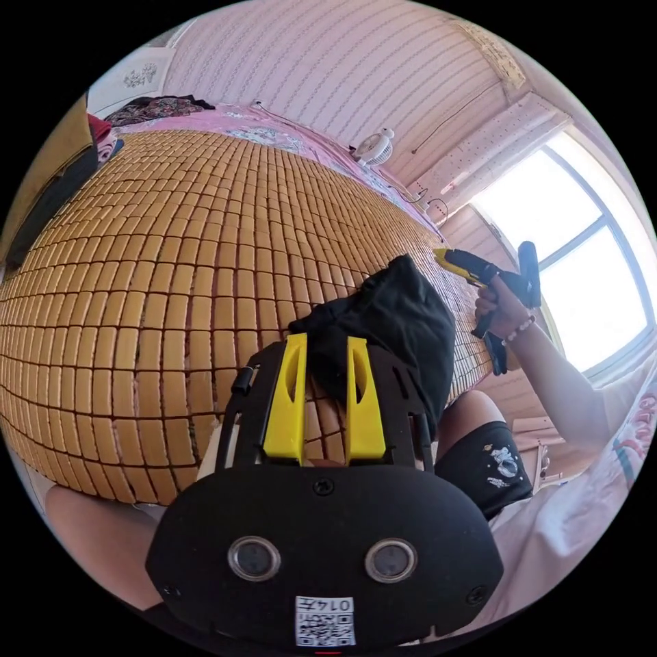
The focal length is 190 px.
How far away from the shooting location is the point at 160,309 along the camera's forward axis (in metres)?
0.136

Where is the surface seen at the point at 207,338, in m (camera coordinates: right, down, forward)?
(-0.113, 0.002, 0.154)

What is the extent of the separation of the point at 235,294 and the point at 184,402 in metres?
0.118

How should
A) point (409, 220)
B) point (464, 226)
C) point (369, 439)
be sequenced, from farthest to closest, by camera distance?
point (464, 226) > point (409, 220) > point (369, 439)

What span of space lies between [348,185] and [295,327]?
60.4cm

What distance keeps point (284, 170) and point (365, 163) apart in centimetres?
82.8

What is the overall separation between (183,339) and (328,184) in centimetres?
54.4

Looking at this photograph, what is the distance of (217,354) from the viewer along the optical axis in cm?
15.5

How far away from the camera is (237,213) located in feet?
0.764

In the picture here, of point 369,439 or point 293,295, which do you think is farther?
point 293,295

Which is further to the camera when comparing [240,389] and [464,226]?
[464,226]

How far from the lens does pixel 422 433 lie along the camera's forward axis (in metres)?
0.066

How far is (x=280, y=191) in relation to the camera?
12.43 inches

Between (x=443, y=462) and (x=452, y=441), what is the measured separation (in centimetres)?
5.5

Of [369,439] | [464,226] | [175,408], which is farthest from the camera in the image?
[464,226]

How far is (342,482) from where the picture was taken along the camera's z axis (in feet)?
0.153

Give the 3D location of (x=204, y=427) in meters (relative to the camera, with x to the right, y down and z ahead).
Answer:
(-0.101, 0.073, 0.124)

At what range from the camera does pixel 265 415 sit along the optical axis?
0.231 feet

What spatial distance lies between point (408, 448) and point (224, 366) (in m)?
0.155

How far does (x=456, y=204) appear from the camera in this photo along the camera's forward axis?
4.124ft

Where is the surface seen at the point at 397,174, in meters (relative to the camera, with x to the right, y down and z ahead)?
(0.678, -1.645, 1.483)

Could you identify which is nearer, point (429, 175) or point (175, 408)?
point (175, 408)

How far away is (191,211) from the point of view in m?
0.188
